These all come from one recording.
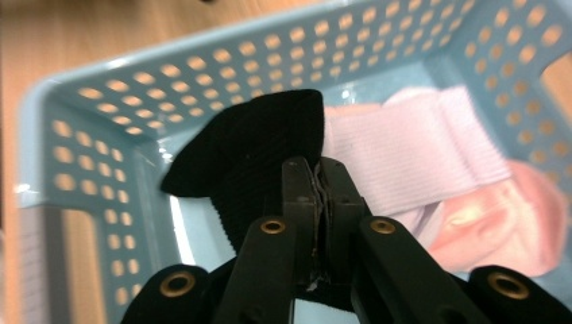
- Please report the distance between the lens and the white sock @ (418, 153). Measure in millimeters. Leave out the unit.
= 190
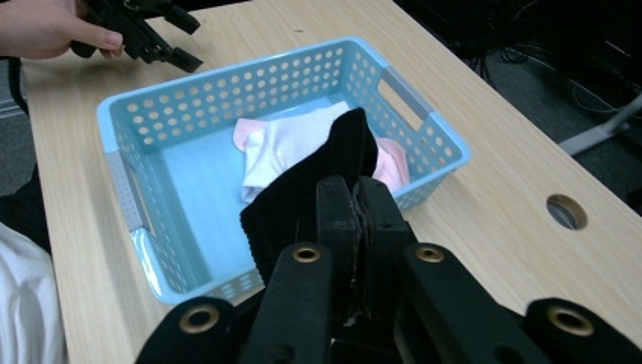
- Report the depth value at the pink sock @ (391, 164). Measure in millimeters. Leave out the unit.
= 378
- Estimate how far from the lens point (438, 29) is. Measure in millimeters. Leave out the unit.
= 1680
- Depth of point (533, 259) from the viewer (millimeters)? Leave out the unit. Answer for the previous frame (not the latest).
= 184
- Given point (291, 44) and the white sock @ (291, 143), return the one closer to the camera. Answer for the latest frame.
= white sock @ (291, 143)
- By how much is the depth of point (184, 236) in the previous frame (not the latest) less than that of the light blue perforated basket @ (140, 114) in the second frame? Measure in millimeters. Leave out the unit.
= 122
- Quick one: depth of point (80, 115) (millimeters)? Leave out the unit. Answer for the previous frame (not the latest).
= 166
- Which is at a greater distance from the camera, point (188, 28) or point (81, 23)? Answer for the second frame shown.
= point (188, 28)
